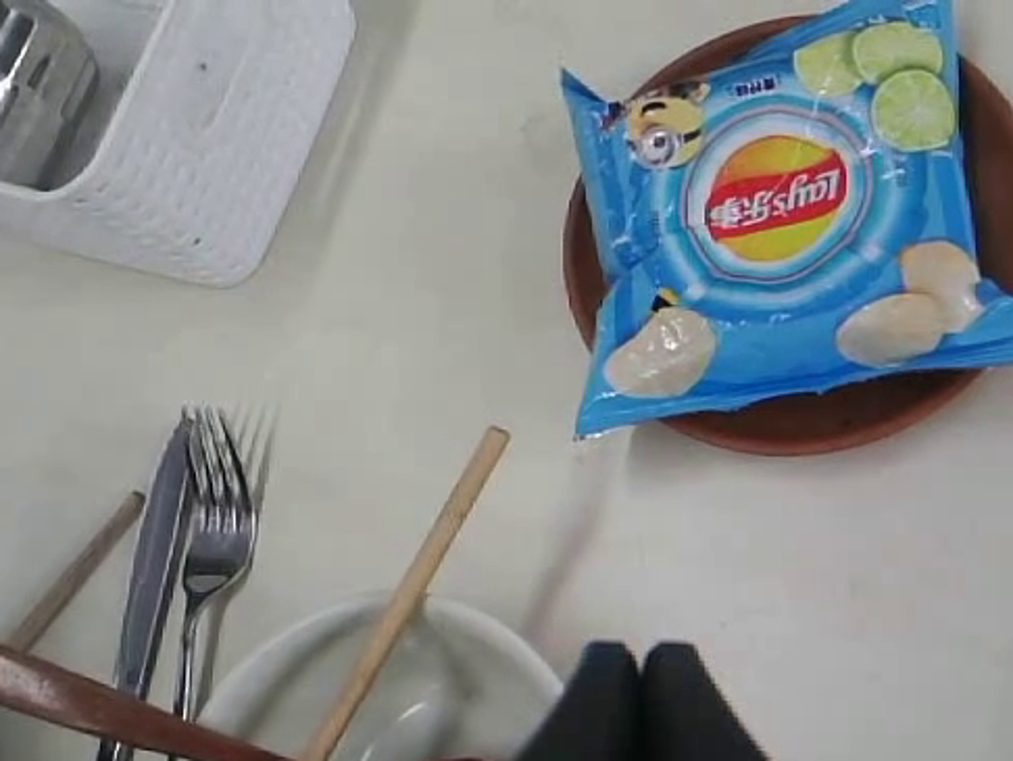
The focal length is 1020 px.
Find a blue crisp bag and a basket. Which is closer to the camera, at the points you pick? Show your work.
Blue crisp bag: at (782, 211), depth ≈ 30.2 cm
Basket: at (221, 144), depth ≈ 35.8 cm
Depths: 30.2 < 35.8
Closer to the camera: blue crisp bag
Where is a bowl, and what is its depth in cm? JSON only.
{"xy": [449, 668], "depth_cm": 31.4}
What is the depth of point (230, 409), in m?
0.386
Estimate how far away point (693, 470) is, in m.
0.332
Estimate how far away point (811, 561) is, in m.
0.314
